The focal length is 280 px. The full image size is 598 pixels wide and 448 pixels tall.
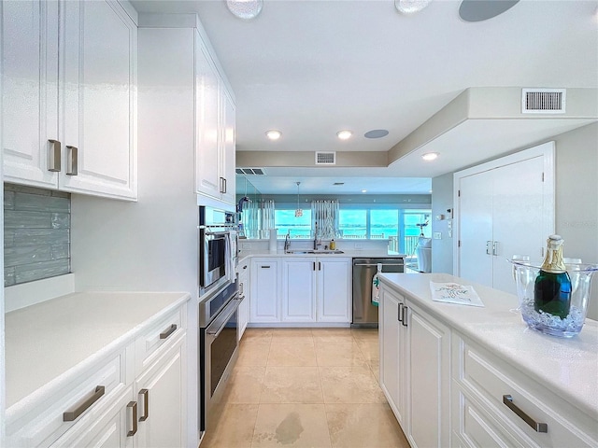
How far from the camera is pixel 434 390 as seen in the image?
4.01 feet

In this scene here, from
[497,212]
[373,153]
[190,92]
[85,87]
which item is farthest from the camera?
[373,153]

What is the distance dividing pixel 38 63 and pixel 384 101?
6.58 feet

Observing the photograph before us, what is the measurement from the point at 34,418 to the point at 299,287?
114 inches

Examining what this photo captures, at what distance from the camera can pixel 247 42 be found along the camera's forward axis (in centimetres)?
148

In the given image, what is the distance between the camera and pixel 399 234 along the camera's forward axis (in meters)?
8.43

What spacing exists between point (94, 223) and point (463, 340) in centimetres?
176

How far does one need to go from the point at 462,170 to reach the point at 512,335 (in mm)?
3269

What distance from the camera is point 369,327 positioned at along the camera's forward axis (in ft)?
11.4

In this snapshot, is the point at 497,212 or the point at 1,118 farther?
the point at 497,212

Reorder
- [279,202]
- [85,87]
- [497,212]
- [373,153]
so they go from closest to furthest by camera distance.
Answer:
[85,87]
[497,212]
[373,153]
[279,202]

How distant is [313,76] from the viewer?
1781mm

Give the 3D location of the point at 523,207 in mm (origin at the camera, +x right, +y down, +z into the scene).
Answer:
(2234, -163, 2738)

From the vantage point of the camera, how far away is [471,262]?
138 inches

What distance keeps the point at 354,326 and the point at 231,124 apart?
2.77m

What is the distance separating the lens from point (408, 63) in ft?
5.39

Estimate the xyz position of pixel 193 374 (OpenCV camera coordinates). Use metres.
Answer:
(-0.54, 0.77, 1.41)

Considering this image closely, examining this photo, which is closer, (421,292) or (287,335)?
(421,292)

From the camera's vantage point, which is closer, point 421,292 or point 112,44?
point 112,44

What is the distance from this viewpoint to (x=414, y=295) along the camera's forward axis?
4.73 feet

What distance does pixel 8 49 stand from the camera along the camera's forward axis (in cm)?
77

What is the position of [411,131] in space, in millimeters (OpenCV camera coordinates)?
(1137, -939, 2781)

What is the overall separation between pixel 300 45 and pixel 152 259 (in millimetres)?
1372
